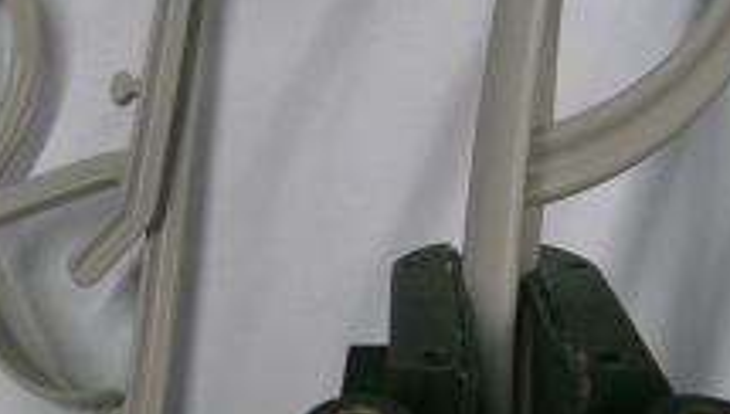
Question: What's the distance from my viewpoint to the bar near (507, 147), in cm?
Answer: Around 9.4 cm.

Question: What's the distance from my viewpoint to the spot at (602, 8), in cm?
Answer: Around 22.4 cm.

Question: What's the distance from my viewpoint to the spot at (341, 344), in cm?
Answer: Around 19.9 cm.

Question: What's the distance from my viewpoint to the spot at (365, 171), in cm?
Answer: Around 21.8 cm.

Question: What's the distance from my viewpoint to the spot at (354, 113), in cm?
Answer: Around 22.7 cm.

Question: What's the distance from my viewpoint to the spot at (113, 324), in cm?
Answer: Around 21.5 cm.

